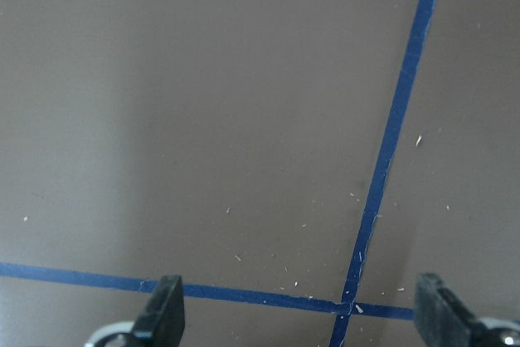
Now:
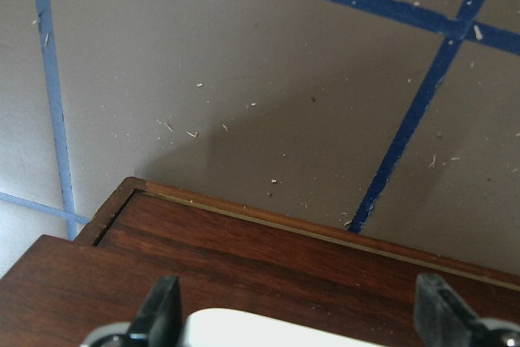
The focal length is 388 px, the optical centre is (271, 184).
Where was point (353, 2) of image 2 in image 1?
[264, 302]
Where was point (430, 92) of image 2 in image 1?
out of view
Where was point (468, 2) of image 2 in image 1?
[346, 292]
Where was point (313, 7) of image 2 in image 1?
[234, 309]
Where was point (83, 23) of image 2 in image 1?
[29, 344]
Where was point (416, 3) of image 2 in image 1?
[310, 297]
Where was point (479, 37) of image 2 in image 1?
[360, 312]
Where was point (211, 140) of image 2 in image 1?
out of view
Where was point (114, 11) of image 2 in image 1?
[61, 331]
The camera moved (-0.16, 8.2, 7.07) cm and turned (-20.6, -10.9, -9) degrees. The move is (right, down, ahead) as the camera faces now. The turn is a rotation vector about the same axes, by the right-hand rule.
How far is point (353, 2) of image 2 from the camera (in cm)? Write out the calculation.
Match in image 1: (264, 302)
Lens distortion: small
Corrected for the turn = (264, 302) rotated by (20.6, 10.9, 9) degrees = (331, 163)
Shift in y = 163 - 2 = 161 px
Pixels from centre = 163 - 184 = -21 px
Depth = (focal length * move down - pixels from centre * move ahead) / shift = (388 * 8.2 - (-21) * 7.07) / 161 = (3181.6 - (-148.47)) / 161 = 3330.07 / 161 = 20.7 cm
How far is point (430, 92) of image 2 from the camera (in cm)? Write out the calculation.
Match in image 1: out of view, so can't triangulate
Depth by eye ~ 22.7 cm
